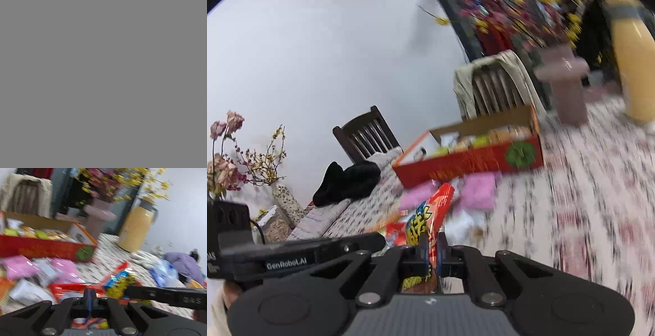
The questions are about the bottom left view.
* **shallower of the red box seen at 41,247 and pixel 27,213:** The red box seen at 41,247.
* **point-to-point distance pixel 192,197–the red box seen at 41,247:** 2.826m.
* **real distance pixel 7,294 to pixel 27,213:** 1.182m.
* **line length pixel 169,205 to pixel 8,319:** 2.939m.
* **pixel 169,205 vs pixel 147,224 nearer:** Pixel 147,224.
